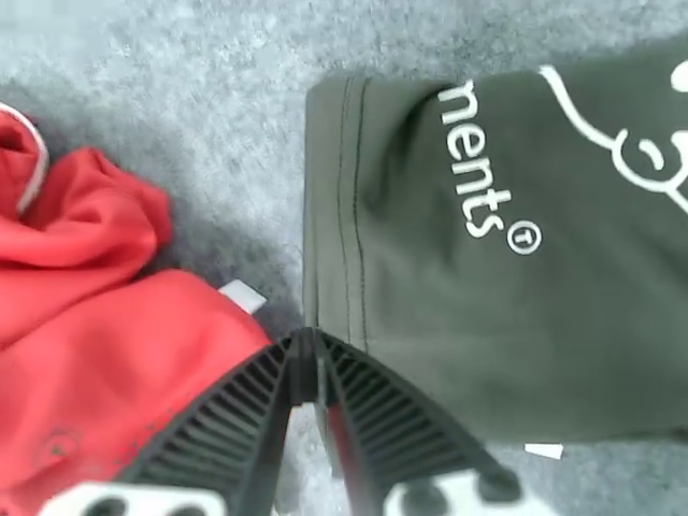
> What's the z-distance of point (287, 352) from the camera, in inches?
4.7 in
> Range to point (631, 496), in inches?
8.0 in
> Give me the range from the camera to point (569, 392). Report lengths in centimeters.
19.3 cm
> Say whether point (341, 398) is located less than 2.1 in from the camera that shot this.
No
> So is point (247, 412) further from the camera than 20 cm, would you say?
No
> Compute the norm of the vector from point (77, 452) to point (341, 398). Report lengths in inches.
3.3 in
